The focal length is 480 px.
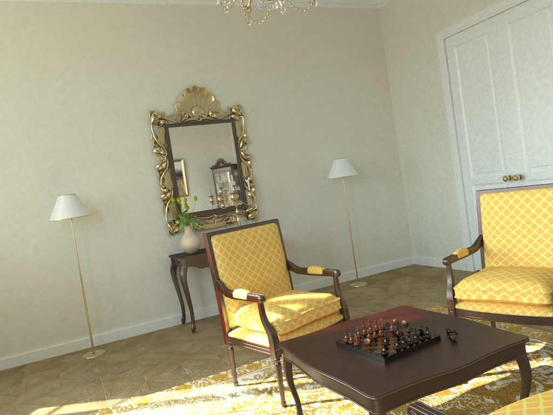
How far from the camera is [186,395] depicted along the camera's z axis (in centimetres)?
330

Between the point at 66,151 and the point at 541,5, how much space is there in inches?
188

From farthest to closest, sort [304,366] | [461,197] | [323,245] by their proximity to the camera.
[323,245] > [461,197] > [304,366]

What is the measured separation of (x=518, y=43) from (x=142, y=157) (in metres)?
3.98

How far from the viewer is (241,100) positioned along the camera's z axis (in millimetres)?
5606

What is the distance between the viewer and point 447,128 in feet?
18.6

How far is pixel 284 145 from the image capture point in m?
5.83

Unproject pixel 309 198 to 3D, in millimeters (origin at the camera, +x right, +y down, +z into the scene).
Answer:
(413, -117, 5954)

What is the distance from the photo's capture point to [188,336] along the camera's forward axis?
472cm

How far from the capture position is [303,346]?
2.50 m

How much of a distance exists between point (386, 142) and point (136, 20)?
3.45 metres

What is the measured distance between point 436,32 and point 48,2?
13.9 feet

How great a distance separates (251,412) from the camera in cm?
290

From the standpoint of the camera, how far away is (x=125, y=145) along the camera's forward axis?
5058mm

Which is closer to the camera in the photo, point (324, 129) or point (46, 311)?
point (46, 311)

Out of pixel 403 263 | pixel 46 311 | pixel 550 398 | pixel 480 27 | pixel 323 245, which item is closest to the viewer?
pixel 550 398

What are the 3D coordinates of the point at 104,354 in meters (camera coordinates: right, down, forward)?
(-1.64, 1.40, 4.56)

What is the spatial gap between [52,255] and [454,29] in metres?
4.91

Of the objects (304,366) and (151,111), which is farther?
(151,111)

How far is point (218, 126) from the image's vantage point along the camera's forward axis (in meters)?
5.43

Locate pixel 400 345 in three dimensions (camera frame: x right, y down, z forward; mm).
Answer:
(583, 649, 2253)

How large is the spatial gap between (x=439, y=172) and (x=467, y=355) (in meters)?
4.15

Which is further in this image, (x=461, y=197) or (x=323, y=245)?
(x=323, y=245)
